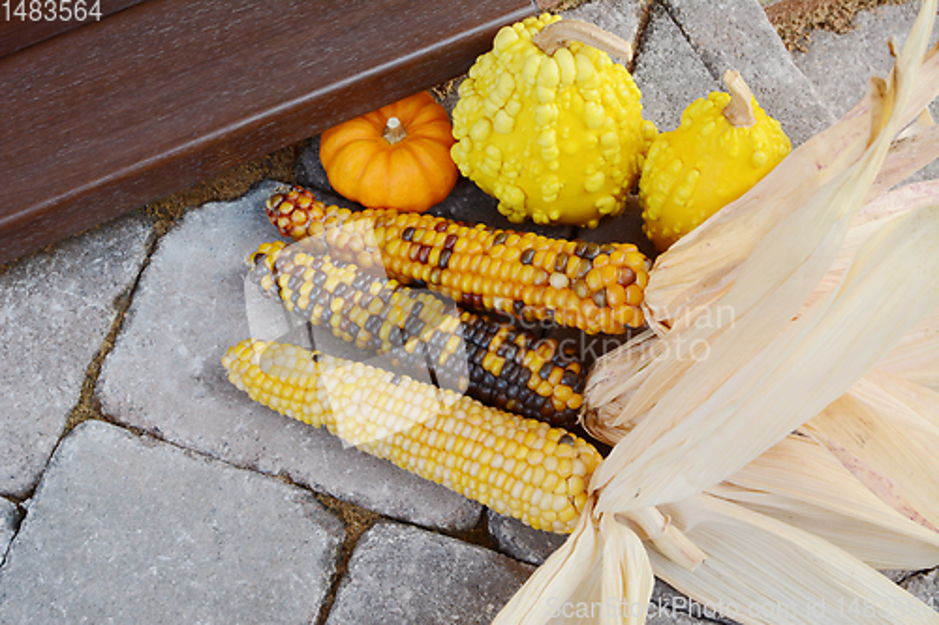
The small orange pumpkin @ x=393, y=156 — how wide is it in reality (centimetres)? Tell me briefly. 6.4 cm
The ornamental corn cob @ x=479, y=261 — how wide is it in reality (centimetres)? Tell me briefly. 3.4 cm
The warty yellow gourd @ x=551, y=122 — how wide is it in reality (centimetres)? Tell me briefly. 9.4 cm
